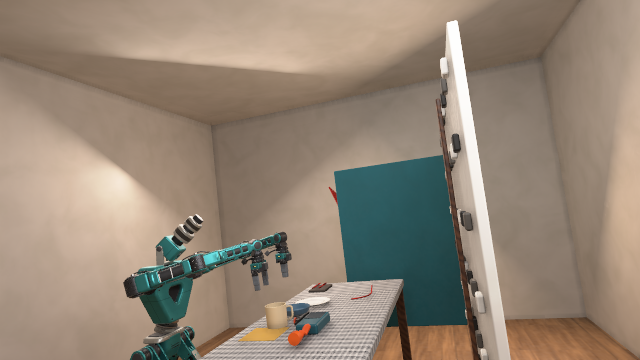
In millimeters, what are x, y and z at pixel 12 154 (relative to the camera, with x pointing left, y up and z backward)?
(2100, 174, -2594)

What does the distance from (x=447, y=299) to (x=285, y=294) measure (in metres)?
2.22

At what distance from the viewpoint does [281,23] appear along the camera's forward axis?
2614 mm

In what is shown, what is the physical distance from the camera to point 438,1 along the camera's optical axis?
2.57 m

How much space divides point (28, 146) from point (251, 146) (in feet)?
8.00

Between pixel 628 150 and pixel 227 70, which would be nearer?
pixel 628 150

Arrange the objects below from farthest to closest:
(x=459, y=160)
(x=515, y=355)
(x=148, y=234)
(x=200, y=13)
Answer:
1. (x=148, y=234)
2. (x=515, y=355)
3. (x=200, y=13)
4. (x=459, y=160)

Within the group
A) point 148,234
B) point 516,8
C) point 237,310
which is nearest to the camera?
point 516,8

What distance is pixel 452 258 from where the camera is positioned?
2905mm

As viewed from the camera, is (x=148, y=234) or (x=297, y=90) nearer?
(x=148, y=234)

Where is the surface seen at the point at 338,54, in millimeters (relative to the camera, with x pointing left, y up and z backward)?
(-158, 1069, -3235)

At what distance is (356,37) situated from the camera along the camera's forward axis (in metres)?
2.96

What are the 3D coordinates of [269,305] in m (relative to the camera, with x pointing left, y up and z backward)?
(0.267, -0.663, -2.006)

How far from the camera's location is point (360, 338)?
1.63 meters

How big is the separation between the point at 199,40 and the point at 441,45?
2012mm

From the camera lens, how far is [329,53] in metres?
3.19

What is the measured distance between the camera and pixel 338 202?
319.7 cm

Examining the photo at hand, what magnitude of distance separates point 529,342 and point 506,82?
8.239ft

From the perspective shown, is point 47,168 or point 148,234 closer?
point 47,168

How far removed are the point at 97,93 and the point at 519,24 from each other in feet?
11.85

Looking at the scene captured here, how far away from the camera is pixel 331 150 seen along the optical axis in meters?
4.49

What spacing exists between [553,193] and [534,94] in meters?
1.02

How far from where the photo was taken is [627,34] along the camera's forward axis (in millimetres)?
2234
